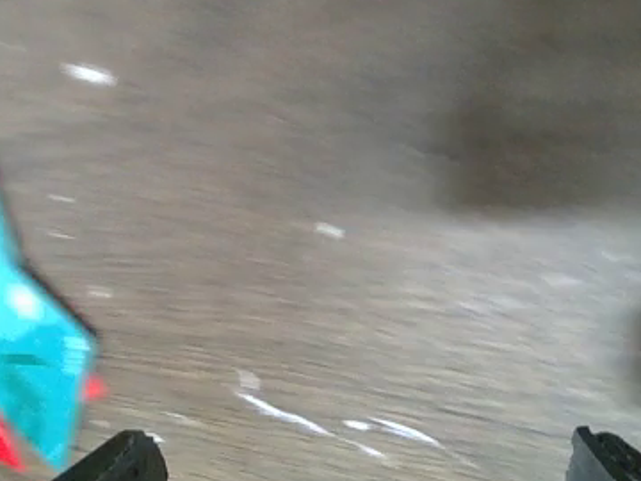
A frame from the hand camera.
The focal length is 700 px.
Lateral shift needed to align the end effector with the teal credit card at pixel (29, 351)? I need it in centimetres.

It's 10 centimetres to the left.

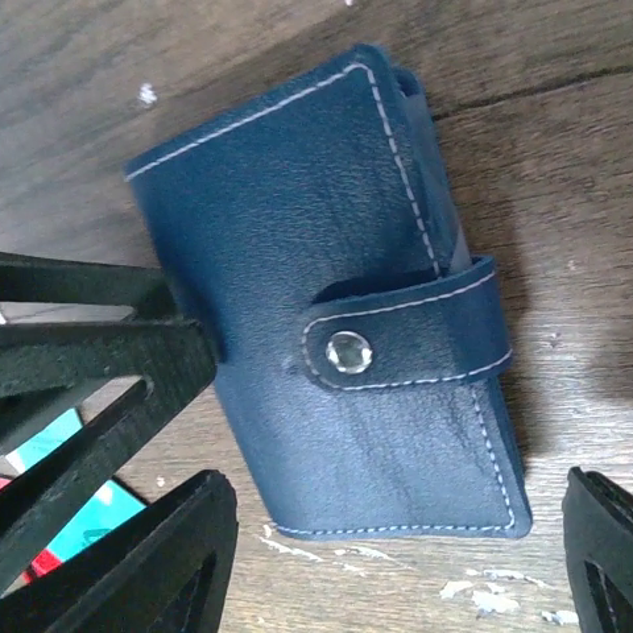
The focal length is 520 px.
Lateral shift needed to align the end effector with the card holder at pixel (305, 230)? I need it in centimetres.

It's 2 centimetres to the left.

